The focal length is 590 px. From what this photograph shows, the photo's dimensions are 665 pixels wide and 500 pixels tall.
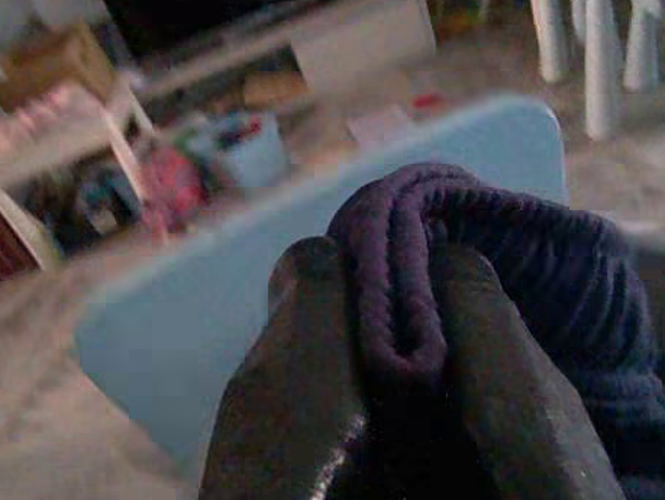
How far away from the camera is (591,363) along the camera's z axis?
0.360ft

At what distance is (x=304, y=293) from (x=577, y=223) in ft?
0.199

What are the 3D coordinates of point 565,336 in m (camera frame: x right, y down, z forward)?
(0.043, 0.016, 0.107)

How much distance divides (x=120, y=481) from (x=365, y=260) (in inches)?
43.39

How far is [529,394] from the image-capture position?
6.0cm

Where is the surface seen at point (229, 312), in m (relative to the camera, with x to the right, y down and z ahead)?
(-0.068, 0.041, 0.393)

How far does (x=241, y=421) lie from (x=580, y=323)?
71 millimetres

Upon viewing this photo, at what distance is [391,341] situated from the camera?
6.5cm

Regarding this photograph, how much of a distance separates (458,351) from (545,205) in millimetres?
51

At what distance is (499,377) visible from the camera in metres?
0.061

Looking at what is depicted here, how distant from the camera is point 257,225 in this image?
0.374 m

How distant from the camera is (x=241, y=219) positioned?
37.2cm

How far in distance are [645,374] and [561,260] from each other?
3.0 centimetres

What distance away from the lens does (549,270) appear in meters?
0.105

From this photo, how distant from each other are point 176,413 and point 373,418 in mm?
383

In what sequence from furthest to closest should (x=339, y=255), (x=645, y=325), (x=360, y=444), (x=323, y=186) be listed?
(x=323, y=186) → (x=645, y=325) → (x=339, y=255) → (x=360, y=444)

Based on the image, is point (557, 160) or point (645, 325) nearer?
point (645, 325)

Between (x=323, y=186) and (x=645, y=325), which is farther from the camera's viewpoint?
(x=323, y=186)

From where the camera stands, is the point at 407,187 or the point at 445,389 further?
the point at 407,187

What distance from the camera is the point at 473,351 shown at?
0.064m

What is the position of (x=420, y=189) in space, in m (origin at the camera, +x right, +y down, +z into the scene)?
(0.014, -0.010, 0.096)

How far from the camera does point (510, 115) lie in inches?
15.57

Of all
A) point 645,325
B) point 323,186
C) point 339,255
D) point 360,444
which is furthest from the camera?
point 323,186
